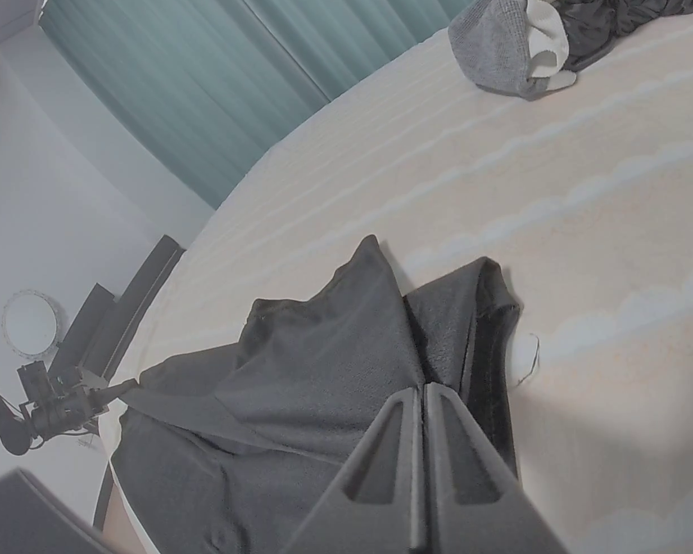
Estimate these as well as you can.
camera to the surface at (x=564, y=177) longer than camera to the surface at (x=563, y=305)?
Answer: Yes
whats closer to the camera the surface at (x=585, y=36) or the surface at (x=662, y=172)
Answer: The surface at (x=662, y=172)
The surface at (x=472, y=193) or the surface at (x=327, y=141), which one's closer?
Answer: The surface at (x=472, y=193)
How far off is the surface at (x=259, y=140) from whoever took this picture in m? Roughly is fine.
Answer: Around 1.89 m
